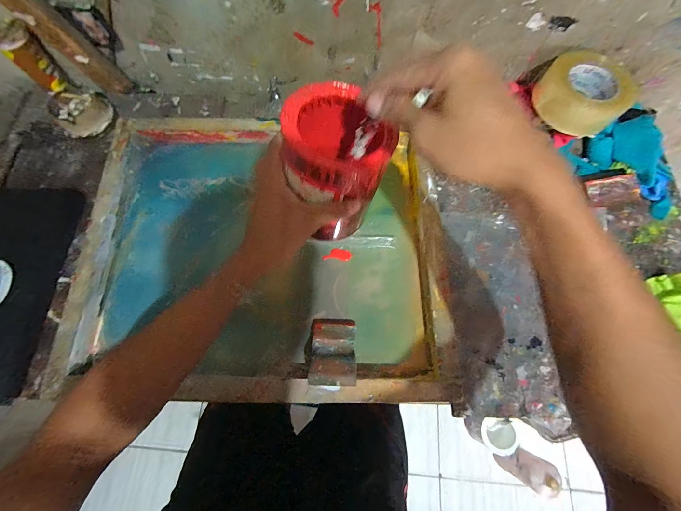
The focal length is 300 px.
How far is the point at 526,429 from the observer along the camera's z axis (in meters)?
0.832

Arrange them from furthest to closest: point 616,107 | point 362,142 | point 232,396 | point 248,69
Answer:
point 248,69
point 616,107
point 232,396
point 362,142

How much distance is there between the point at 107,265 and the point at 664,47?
95.8 cm

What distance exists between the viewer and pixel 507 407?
0.419m

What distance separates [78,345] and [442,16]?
28.78 inches

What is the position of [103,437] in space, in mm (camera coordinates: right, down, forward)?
(-212, 163, 265)

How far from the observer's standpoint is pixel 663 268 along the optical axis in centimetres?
47.2

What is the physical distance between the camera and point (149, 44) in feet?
1.817

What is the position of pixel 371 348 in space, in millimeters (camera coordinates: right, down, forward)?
(46, 139, 443)

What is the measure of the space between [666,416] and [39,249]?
75.0 cm

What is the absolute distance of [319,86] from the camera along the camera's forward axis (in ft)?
0.971

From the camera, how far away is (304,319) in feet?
1.493

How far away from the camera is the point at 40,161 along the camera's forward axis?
1.803 ft

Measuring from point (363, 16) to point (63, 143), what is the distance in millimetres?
583

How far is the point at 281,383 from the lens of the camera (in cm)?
39.8

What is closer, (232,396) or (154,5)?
(232,396)

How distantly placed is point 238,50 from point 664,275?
31.71 inches

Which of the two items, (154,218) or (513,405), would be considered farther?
(154,218)

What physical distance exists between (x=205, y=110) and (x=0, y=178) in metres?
0.385

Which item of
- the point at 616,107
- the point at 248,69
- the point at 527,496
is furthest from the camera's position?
the point at 527,496

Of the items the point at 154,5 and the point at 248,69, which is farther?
the point at 248,69

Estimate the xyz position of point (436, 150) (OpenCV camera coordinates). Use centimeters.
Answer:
(6.4, -7.0, 19.7)

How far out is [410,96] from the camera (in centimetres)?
20.7
